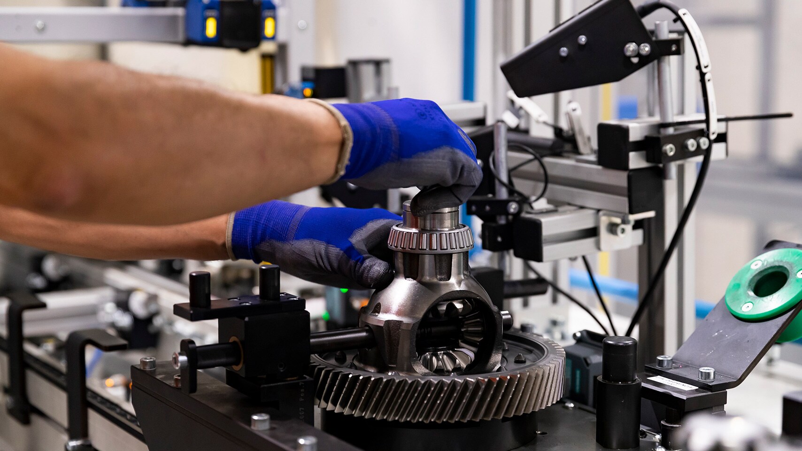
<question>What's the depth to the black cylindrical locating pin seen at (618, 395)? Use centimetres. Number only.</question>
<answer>113.3</answer>
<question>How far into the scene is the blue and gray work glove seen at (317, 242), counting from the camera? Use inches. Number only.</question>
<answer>51.8</answer>
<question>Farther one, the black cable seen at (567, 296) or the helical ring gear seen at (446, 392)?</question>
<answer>black cable</answer>
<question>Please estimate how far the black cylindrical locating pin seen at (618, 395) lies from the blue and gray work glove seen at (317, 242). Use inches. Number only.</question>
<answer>14.2</answer>
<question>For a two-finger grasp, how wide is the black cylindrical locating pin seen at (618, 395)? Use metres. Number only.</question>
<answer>0.040</answer>
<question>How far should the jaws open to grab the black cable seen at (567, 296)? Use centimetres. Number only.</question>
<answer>0.4</answer>
